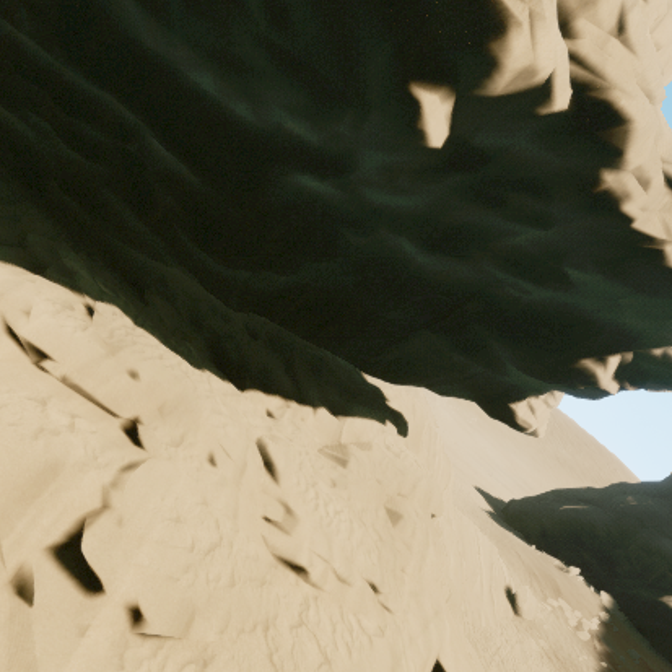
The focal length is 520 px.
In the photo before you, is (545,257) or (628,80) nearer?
(628,80)

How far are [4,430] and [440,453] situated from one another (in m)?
22.4

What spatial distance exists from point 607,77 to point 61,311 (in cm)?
872

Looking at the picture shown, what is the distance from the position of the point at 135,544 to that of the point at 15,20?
25.5 feet

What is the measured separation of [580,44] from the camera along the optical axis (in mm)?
7739

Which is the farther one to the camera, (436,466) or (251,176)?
(436,466)

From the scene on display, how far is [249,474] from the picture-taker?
30.4 ft

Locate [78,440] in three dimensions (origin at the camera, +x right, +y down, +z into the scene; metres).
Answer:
(-3.48, 1.43, 6.83)

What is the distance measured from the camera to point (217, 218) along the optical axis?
10.0 metres

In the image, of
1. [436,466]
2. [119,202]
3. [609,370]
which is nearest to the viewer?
[119,202]

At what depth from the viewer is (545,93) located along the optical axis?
22.9ft

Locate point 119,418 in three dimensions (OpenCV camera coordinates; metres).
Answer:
(-3.54, 1.39, 8.30)

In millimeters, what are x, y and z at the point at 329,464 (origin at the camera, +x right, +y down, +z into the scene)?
(-169, 3121, 12207)

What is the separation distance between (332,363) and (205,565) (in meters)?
13.1

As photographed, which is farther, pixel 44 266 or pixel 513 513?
pixel 513 513

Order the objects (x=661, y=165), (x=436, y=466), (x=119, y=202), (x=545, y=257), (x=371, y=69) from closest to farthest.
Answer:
(x=371, y=69) → (x=661, y=165) → (x=545, y=257) → (x=119, y=202) → (x=436, y=466)

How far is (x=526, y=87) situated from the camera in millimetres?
6819

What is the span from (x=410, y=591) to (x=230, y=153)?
8991 millimetres

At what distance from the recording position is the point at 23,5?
7583mm

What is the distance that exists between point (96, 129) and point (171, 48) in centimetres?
230

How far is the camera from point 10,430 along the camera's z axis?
5.92 metres

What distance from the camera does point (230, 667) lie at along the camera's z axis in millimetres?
5634

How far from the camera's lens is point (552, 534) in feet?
148
